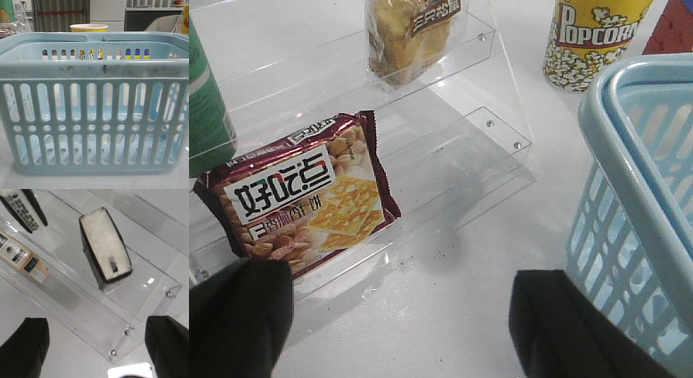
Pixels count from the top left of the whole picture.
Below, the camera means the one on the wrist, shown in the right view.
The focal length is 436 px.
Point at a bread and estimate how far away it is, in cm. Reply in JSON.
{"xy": [410, 33], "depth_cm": 37.5}
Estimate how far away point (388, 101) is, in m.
0.407
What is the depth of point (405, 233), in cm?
43.6
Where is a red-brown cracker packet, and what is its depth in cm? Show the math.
Location: (301, 200)
Opposite edges: (226, 234), (381, 167)
Size in the image = sqrt((381 - 226)^2 + (234 - 167)^2) = 169 px
True size ≈ 13.8 cm
Depth = focal length * true size / size in the image = 436 * 13.8 / 169 = 35.6 cm
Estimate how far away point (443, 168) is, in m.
0.494
